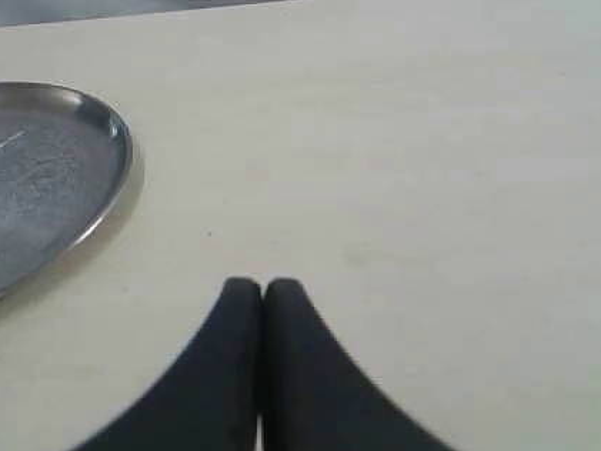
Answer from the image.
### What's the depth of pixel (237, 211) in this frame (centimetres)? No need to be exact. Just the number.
39

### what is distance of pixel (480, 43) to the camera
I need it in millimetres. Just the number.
527

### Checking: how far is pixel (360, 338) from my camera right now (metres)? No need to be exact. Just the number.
0.32

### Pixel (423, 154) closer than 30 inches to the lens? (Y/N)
Y

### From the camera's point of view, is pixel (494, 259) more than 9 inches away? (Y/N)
Y

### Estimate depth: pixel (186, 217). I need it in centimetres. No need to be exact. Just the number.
39

